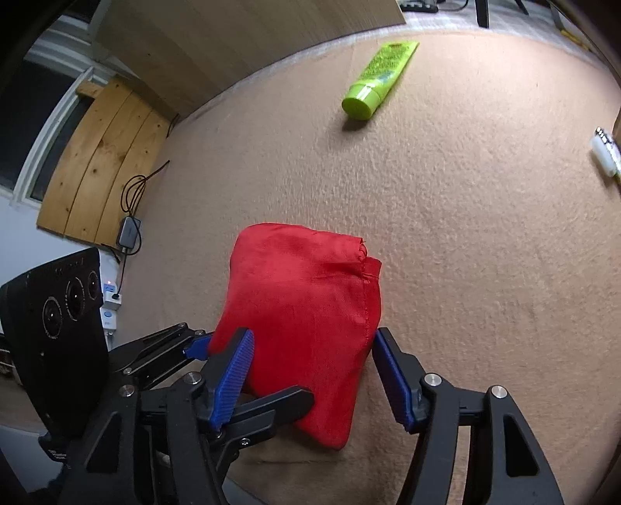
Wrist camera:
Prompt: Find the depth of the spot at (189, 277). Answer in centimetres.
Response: Approx. 26.0 centimetres

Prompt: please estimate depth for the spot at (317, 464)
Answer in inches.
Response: Approx. 5.2 inches

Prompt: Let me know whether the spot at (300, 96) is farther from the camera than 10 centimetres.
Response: Yes

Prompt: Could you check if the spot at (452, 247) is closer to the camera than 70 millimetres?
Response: No

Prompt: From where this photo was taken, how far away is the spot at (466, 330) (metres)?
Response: Approx. 0.111 metres

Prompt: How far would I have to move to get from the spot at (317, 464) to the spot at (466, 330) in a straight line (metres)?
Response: Approx. 0.138 metres

